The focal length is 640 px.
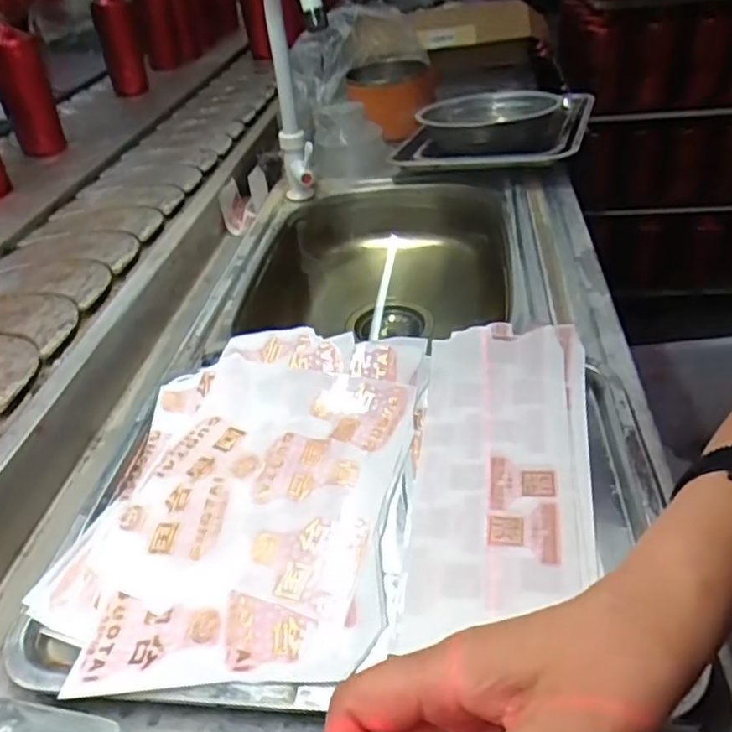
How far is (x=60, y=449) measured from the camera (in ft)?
1.764

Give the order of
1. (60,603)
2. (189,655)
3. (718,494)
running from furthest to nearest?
(60,603), (189,655), (718,494)

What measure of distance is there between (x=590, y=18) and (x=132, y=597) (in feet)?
5.448

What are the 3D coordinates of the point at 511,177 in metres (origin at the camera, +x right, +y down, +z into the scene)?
(0.197, -0.256, 0.867)

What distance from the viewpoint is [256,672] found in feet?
1.152

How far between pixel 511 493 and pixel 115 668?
0.262 meters

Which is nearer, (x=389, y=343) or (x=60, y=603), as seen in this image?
(x=60, y=603)

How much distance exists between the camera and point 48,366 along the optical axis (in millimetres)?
600

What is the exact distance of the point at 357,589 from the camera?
0.396 metres

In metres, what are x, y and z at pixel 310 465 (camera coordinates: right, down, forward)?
(-0.041, 0.074, 0.480)

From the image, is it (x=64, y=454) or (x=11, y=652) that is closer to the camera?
(x=11, y=652)

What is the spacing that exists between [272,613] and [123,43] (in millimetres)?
1339

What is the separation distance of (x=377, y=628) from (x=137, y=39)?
4.929ft

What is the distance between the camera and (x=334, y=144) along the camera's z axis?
92.5 centimetres

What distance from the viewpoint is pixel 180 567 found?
42.1cm

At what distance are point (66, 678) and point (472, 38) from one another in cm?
132.4

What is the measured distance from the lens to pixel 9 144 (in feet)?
3.607

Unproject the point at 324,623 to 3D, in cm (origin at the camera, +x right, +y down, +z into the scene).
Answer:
(-2.4, 15.0, 37.8)

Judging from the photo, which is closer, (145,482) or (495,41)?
(145,482)

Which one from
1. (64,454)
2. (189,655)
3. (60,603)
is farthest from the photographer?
(64,454)

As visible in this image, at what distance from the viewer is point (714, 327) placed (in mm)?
1723

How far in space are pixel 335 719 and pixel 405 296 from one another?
1.994 feet

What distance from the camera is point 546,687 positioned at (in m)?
0.203
